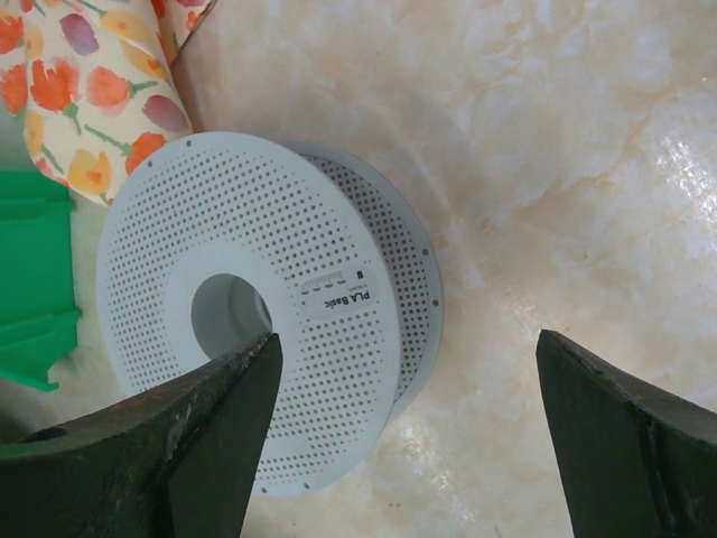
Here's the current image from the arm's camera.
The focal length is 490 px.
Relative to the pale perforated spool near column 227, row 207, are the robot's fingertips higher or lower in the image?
In the image, the robot's fingertips appear lower than the pale perforated spool near column 227, row 207.

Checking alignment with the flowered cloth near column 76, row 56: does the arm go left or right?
Left, as far as I can tell.

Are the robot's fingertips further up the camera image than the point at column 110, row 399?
Yes.

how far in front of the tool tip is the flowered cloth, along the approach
Approximately 7.8 inches.

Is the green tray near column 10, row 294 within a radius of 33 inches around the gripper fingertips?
yes

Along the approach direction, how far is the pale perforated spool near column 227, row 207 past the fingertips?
Still 4.1 inches.

